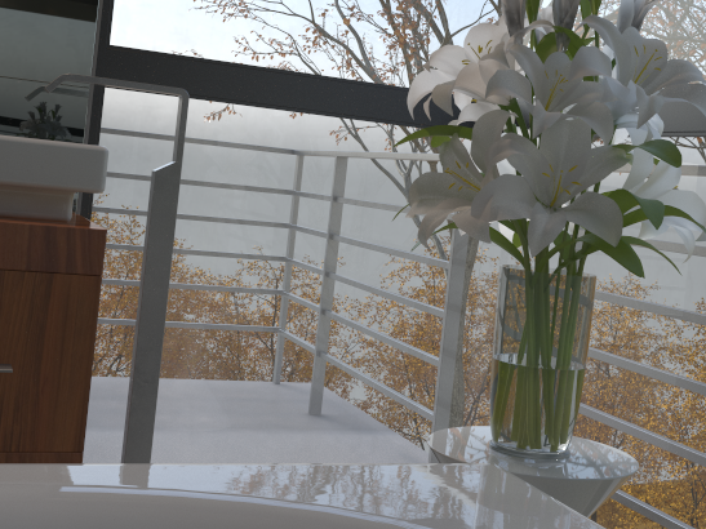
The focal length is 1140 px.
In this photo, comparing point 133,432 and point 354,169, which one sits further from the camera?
point 354,169

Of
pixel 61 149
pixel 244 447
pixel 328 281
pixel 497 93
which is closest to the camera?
pixel 497 93

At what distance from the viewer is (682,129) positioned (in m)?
2.10

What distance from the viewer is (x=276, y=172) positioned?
523 cm

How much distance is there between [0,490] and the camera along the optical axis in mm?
1162

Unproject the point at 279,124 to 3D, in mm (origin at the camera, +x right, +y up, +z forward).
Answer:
(-330, 632, 5166)

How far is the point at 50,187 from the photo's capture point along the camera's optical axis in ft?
6.94

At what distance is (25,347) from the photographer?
2068 mm

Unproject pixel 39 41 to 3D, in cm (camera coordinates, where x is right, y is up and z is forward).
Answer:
(-66, 47, 246)

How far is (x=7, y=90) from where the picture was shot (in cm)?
246

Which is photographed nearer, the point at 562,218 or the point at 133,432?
the point at 562,218

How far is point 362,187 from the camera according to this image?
211 inches

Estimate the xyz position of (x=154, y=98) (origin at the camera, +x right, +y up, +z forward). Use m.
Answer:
(-0.84, 0.71, 4.91)

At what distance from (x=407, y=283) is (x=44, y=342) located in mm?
3474

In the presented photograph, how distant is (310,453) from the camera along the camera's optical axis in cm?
777

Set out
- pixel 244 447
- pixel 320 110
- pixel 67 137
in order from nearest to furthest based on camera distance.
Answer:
pixel 67 137, pixel 320 110, pixel 244 447

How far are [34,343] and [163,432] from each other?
5.69 metres

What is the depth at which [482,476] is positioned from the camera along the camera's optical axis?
138cm

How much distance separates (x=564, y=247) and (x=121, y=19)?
3674 mm

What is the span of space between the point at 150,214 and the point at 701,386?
426cm

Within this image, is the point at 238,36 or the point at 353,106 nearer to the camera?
the point at 353,106

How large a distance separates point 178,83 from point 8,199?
1.92 feet

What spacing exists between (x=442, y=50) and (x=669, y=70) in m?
0.32
